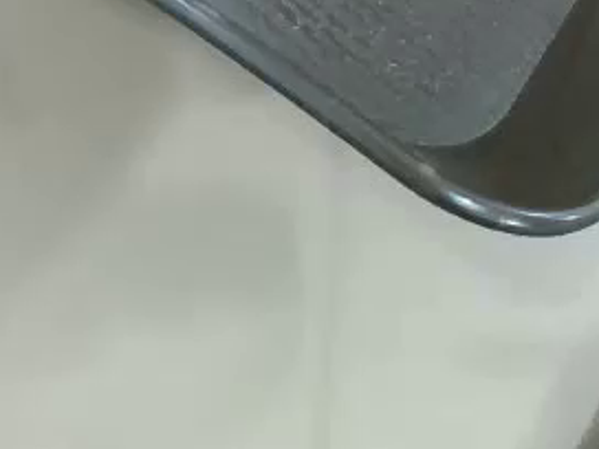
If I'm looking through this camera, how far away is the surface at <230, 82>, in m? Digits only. 0.298
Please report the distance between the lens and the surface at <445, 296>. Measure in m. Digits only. 0.294
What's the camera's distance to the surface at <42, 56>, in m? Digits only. 0.284
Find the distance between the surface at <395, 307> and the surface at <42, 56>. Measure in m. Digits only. 0.161
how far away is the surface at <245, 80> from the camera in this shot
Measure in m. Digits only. 0.300
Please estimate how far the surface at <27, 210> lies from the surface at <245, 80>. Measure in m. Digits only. 0.095
